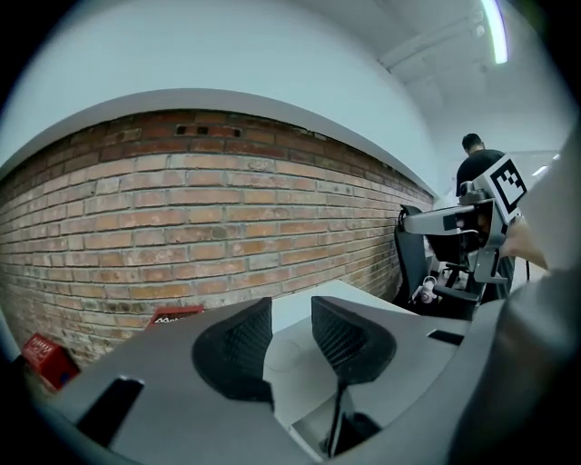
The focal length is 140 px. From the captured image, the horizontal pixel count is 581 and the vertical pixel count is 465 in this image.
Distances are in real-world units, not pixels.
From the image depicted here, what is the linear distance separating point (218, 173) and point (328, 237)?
0.491m

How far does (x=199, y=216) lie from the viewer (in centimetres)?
36.5

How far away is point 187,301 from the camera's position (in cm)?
35.1

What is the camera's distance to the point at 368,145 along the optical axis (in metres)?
0.548

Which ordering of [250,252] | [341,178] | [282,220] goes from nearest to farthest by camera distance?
[250,252]
[282,220]
[341,178]

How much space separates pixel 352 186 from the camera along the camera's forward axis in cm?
64.9

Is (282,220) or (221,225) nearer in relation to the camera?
(221,225)

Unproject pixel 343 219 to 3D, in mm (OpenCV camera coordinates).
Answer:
(251, -61, 631)

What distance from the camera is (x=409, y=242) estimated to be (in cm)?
71.7

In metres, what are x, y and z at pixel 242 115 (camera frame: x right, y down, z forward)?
(-0.174, -0.419, 0.390)

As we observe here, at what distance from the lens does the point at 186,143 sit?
12.72 inches

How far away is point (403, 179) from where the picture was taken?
0.968 metres

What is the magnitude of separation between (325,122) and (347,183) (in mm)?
310

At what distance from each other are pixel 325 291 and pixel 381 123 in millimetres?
923

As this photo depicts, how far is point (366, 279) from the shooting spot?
30.09 inches

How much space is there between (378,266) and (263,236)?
0.797 meters

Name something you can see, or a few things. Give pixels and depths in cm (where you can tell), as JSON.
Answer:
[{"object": "person", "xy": [474, 159]}, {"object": "lid", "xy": [295, 350], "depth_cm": 22.2}]

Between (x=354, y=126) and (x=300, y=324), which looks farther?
(x=354, y=126)
